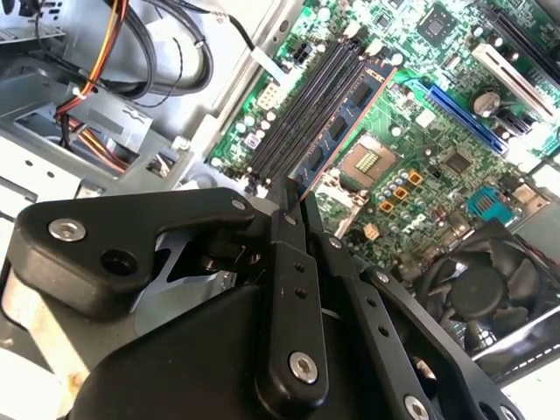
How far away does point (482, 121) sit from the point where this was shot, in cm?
I'd say 28.3 cm.
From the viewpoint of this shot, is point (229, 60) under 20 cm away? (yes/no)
No
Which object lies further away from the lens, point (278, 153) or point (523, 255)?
Point (278, 153) is the more distant one.
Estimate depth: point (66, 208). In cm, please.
7.4 cm from the camera.
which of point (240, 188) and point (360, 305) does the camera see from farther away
It's point (240, 188).
